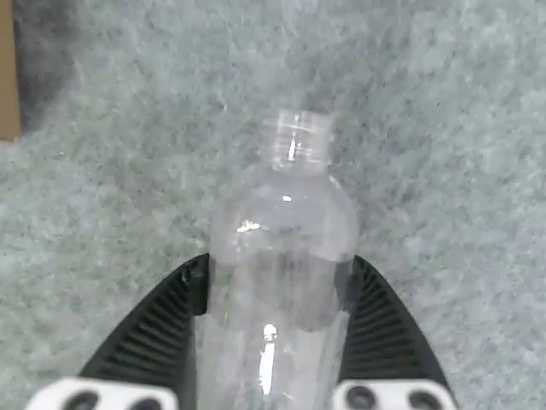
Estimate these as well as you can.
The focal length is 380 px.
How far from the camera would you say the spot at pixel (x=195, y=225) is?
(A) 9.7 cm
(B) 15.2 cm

B

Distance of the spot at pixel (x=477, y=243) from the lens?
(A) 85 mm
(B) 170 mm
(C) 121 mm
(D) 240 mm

B

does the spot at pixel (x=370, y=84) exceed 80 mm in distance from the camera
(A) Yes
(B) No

A

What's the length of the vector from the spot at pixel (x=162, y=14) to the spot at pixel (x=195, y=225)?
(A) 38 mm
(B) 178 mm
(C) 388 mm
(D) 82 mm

D

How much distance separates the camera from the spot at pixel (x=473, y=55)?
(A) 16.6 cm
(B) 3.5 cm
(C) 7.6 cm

A

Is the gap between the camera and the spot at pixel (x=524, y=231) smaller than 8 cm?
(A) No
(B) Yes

A

